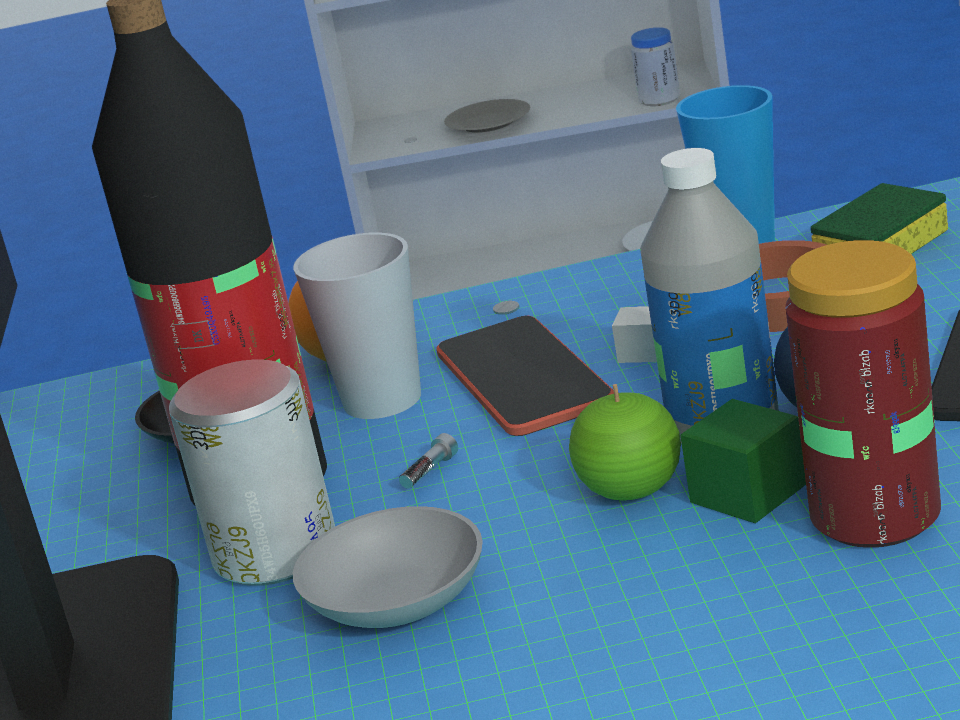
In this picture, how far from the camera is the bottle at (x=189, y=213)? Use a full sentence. The bottle at (x=189, y=213) appears at a camera distance of 105.9cm.
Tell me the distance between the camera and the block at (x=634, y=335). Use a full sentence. The estimated depth of the block at (x=634, y=335) from the camera is 122.6cm.
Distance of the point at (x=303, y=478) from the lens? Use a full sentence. In this image, the depth of the point at (x=303, y=478) is roughly 104.9cm.
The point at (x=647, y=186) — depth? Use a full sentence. The depth of the point at (x=647, y=186) is 330.2cm.
